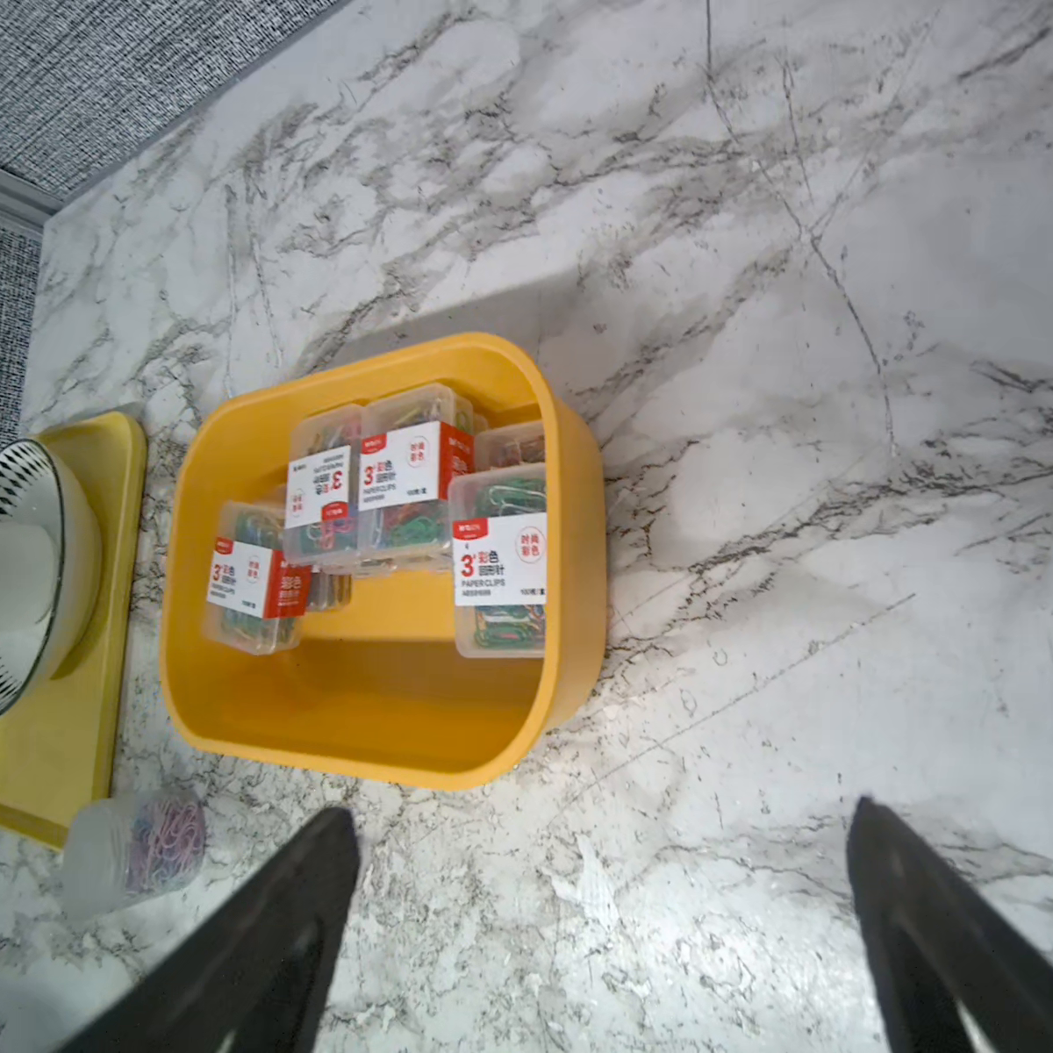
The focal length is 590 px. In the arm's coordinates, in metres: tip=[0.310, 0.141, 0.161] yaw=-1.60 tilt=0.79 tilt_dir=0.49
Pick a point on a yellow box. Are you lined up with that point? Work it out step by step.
Yellow box: at (371, 704)
Spot straight below the gripper: (784, 727)
Offset right in the picture ≈ -0.215 m
Offset up in the picture ≈ -0.001 m
Picture right, in the arm's axes = (cos(yaw), sin(yaw)) = (cos(-1.60), sin(-1.60)) = (-0.029, -1.000)
Picture up, in the arm's axes = (-sin(yaw), cos(yaw)) = (1.000, -0.029)
Move = offset right × picture right + offset up × picture up = -0.215 × (-0.029, -1.000) + (-0.001) × (1.000, -0.029) = (0.005, 0.215) m
Target = tip + move = (0.310, 0.141) + (0.005, 0.215) = (0.315, 0.356) m
Length of the move = √(0.005² + 0.215²) = 0.215 m
Lined up (within 0.02 m)? 0.215 ≥ 0.02, so no
